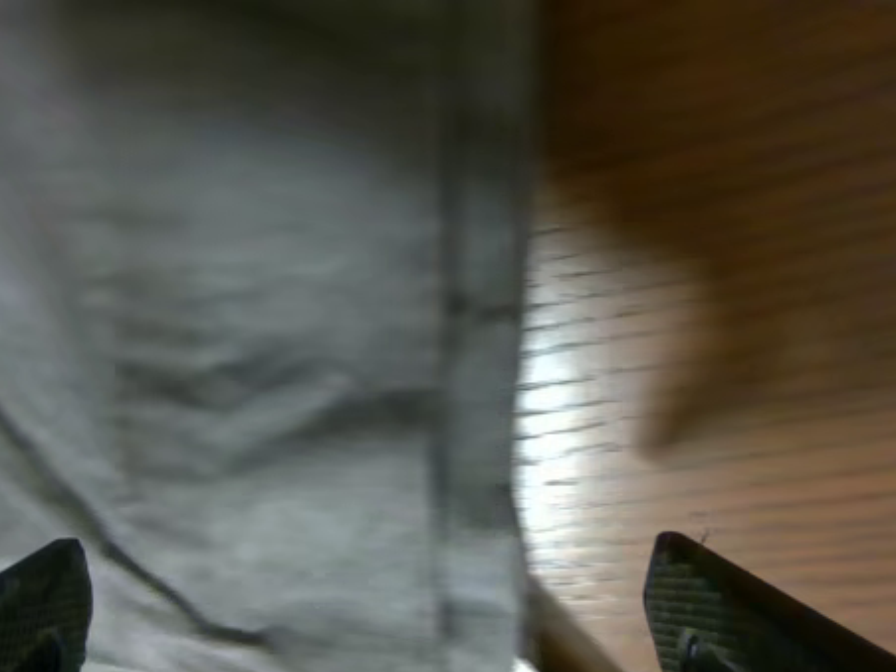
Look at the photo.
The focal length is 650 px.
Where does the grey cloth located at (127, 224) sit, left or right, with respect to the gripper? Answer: Hmm, left.
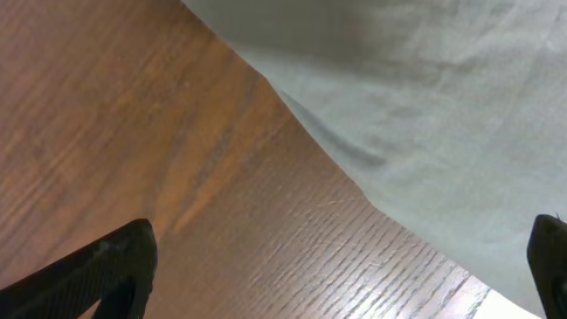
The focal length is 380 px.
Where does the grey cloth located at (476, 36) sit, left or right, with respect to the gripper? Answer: Hmm, right.
